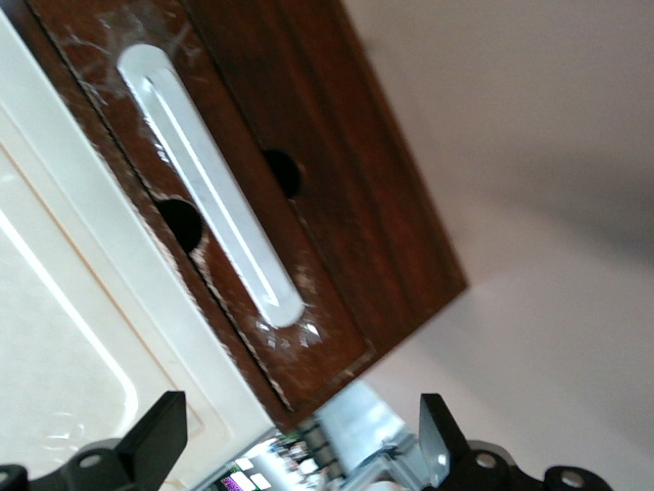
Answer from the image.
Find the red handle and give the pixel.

I can't see the red handle here.

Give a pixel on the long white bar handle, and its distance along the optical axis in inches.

(211,184), 10 inches

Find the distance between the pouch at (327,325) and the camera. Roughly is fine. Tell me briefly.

The camera can't see the pouch from here.

